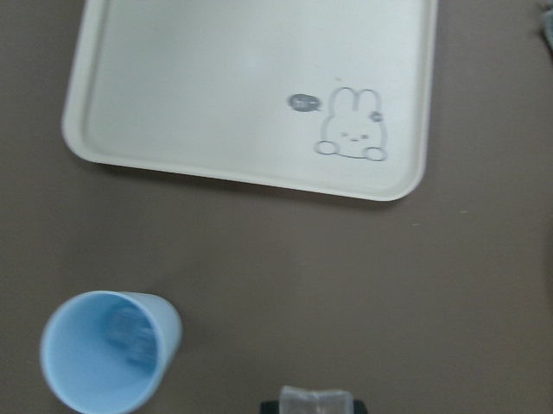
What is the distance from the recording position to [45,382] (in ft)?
1.063

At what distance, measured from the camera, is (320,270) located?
0.330 meters

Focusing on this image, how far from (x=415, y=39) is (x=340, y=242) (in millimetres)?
192

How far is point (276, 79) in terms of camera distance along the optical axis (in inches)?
13.83

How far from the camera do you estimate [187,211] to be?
0.339 meters

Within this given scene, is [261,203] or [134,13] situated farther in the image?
[134,13]

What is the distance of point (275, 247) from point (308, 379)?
10.9 centimetres

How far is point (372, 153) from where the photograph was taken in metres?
0.341

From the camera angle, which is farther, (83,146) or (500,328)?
(83,146)

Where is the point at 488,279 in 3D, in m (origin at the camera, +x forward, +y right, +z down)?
(0.327, 0.173, 0.060)

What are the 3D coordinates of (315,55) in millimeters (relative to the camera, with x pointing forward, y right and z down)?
(353, 34, -133)

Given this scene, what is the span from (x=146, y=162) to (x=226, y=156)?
69mm

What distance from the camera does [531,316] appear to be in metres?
0.322

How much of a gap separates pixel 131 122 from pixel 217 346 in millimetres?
205

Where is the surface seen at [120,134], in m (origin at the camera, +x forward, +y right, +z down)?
(0.349, -0.137, -0.062)

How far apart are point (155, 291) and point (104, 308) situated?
0.042 meters

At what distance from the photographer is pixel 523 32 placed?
1.156 feet

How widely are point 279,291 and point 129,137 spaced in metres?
0.186

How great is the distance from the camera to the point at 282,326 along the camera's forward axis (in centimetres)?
32.5

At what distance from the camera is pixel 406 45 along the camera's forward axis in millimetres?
352
